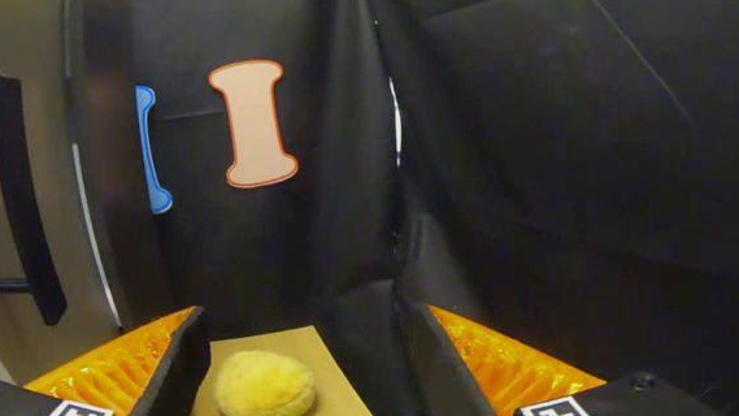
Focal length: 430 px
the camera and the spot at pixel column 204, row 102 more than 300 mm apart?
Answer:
Yes
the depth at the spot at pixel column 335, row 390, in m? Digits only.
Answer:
0.628
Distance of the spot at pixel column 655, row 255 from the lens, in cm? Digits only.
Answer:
39.4
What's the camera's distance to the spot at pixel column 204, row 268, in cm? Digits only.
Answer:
75.0
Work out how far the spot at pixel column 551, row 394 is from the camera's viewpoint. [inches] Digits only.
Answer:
3.6
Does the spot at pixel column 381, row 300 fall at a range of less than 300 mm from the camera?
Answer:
No
